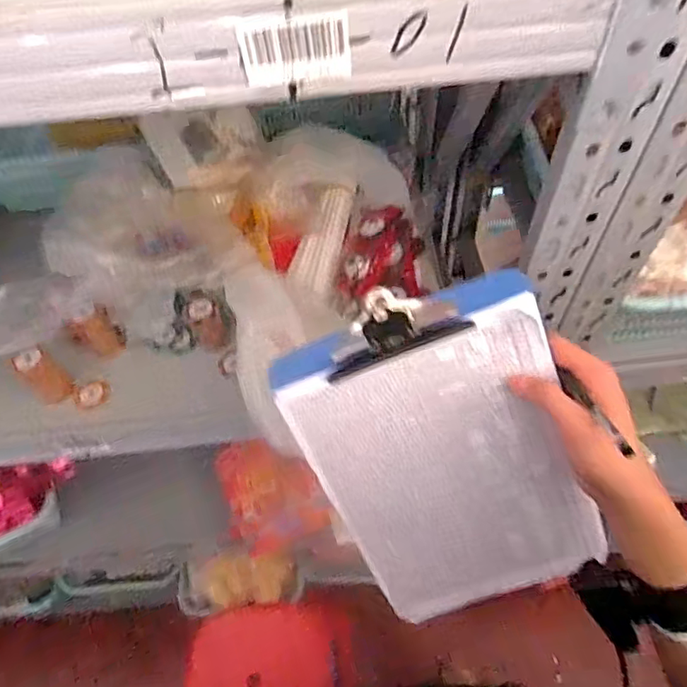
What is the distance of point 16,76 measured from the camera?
27.8 centimetres

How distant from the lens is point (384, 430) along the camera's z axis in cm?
43.9

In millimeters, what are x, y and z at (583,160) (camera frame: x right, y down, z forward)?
(155, -118, 343)

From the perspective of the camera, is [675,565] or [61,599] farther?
[61,599]

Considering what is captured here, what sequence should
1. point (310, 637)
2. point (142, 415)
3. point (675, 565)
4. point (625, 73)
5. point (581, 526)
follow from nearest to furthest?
1. point (625, 73)
2. point (675, 565)
3. point (581, 526)
4. point (142, 415)
5. point (310, 637)

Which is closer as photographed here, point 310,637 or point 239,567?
point 310,637

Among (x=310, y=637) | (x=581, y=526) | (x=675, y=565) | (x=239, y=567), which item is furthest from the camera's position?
(x=239, y=567)

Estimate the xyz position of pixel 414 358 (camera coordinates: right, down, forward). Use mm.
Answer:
(55, 12, 412)

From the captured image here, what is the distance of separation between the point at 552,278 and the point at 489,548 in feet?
0.830

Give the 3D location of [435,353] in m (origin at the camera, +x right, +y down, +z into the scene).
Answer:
(0.071, 0.008, 0.411)

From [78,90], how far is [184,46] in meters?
0.067

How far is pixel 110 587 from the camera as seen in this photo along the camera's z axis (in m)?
1.373

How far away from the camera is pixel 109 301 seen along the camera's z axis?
583 mm

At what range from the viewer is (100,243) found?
580mm

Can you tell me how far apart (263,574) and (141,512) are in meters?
0.399

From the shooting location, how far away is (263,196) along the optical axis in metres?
0.721

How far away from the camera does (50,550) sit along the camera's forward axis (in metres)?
1.312

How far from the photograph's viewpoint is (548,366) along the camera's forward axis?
0.412m

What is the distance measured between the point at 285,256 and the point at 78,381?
0.290 m

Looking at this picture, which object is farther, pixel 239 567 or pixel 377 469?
pixel 239 567

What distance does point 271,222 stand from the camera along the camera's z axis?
73.6cm

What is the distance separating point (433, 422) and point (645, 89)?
0.869 ft
